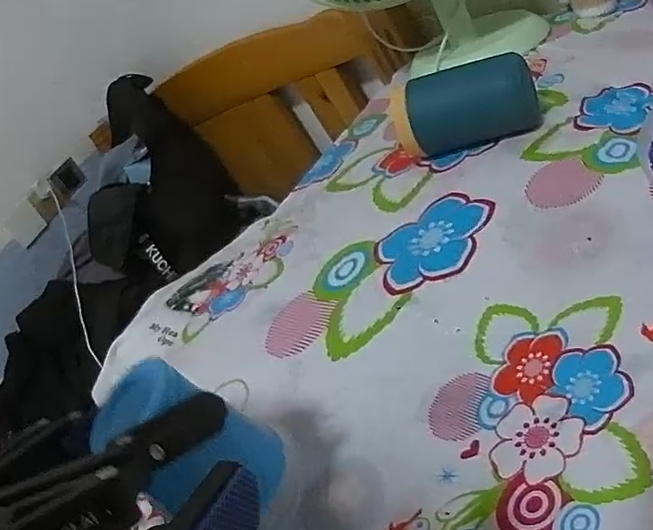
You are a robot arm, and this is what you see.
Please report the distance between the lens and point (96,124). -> 134.9 cm
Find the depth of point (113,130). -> 118.9 cm
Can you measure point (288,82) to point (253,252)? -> 48.0 cm
